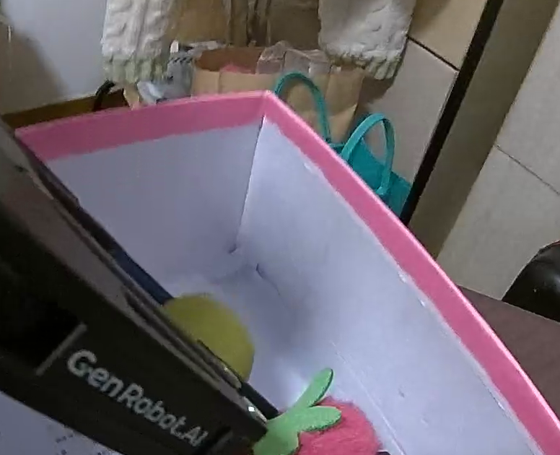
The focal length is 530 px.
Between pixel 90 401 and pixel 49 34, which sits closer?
pixel 90 401

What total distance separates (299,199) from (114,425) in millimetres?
152

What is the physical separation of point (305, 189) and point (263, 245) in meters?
0.050

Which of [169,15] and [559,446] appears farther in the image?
[169,15]

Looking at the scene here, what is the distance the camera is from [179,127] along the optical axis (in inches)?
8.38

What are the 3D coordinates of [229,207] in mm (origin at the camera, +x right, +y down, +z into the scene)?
(-24, -10, 258)

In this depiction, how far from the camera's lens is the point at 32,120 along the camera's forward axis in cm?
142.9

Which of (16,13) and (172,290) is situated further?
(16,13)

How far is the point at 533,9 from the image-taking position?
74.8cm

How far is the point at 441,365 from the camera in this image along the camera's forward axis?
164 millimetres

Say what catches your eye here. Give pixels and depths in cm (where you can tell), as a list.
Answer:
- pink box [360,193]: 18.9 cm
- green ball [213,333]

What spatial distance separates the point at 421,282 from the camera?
16.9 cm

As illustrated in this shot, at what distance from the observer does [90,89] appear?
4.883 ft

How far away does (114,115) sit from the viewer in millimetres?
194

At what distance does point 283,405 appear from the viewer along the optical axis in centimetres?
23.3

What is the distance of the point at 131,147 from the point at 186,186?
3.7 cm

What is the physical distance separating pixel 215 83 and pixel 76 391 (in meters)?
0.948

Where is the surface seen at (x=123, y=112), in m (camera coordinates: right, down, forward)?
(-0.058, -0.045, 0.195)
